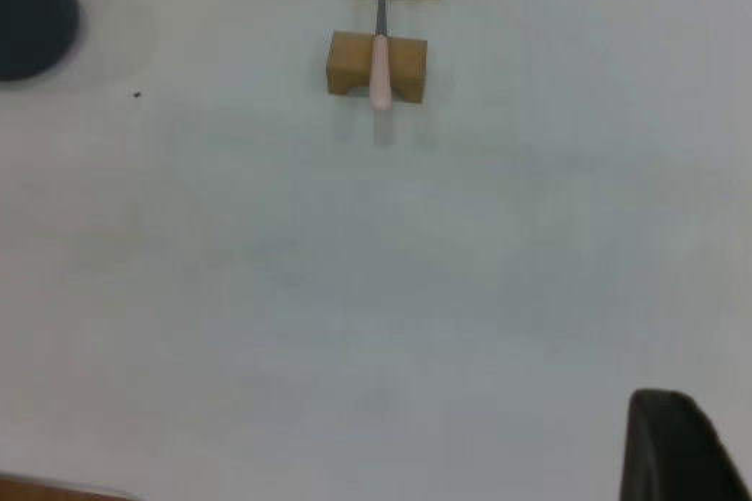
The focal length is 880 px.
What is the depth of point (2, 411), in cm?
39.7
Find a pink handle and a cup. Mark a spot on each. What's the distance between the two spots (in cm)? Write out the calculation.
Pink handle: pixel (380, 83), depth ≈ 46.0 cm
Cup: pixel (9, 3), depth ≈ 43.8 cm
Gap across the image ≈ 18.6 cm
Depth gap = 46.0 - 43.8 = 2.2 cm
Total distance = √(gap across the image² + depth gap²) = √(18.6² + 2.2²) = 18.7 cm
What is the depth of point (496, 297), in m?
0.426
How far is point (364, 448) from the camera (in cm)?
39.0
